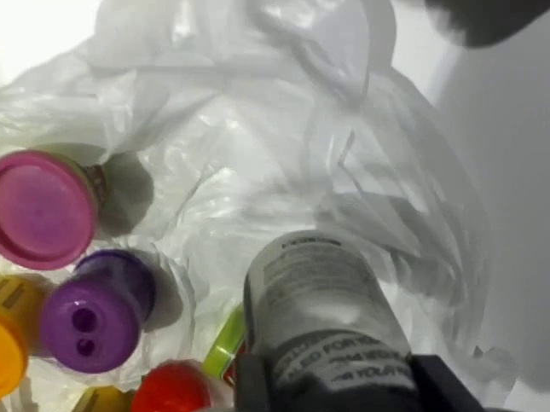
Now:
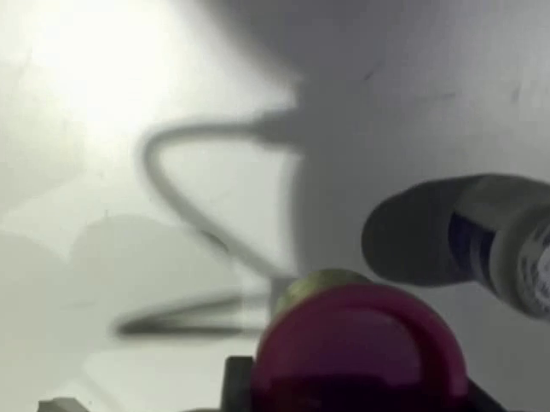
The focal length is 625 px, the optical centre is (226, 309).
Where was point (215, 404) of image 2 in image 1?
[54, 59]
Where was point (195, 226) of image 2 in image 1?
out of view
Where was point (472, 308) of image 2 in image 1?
out of view
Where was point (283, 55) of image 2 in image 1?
out of view
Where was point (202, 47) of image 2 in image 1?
out of view
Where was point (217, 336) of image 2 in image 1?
out of view
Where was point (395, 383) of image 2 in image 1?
moved
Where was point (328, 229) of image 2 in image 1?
out of view
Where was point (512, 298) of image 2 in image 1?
out of view
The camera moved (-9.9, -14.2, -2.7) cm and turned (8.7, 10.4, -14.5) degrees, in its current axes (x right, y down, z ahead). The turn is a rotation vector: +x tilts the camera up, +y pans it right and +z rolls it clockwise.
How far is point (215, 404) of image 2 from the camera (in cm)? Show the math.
Match in image 1: (54, 59)
Lens distortion: small
Without the rotation = (54, 59) rotated by (-8.7, -10.4, 14.5) degrees = (-3, 103)
Parallax in y = 103 - 404 = -301 px
Pixels from centre = 103 - 309 = -206 px
Depth = (focal length * move down - pixels from centre * move ahead) / parallax = (625 * (-14.2) - (-206) * (-2.7)) / (-301) = (-8875 - 556.2) / (-301) = -9431.2 / (-301) = 31.3 cm
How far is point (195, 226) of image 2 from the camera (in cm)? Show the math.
Match in image 1: out of view, so can't triangulate
Depth by eye ~ 28.4 cm
